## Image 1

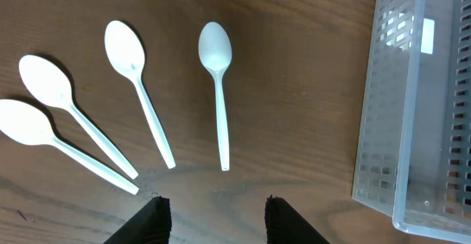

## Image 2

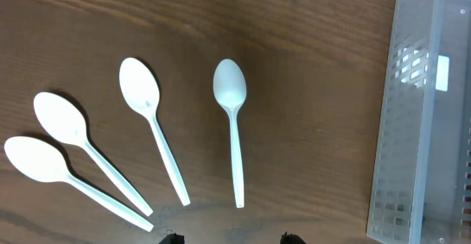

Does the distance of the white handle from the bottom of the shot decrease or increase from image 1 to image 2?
Decrease.
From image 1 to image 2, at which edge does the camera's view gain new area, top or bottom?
Top.
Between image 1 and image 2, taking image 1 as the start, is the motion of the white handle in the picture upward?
No.
